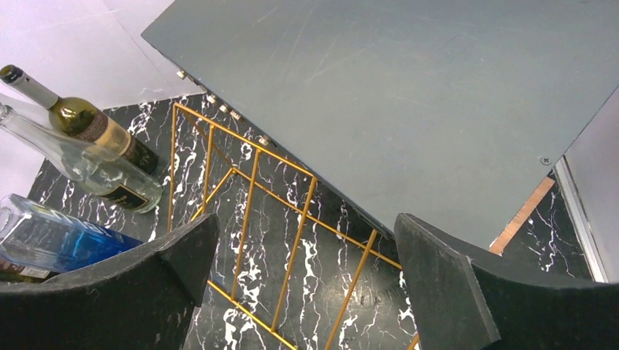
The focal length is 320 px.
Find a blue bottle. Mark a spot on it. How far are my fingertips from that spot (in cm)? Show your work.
Where the fingertips would meet: pixel (293, 215), depth ≈ 14.9 cm
Blue bottle: pixel (52, 242), depth ≈ 36.7 cm
Forward = object depth − fingertip depth = 36.7 − 14.9 = 21.8 cm
Right of the fingertips ≈ -29.4 cm
Down from the fingertips ≈ 5.8 cm
Straight-line distance = √(forward² + right² + down²) = √(21.8² + (-29.4)² + 5.8²) = 37.1 cm
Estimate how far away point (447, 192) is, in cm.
21.2
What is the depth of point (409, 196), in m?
0.218
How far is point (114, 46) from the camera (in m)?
0.657
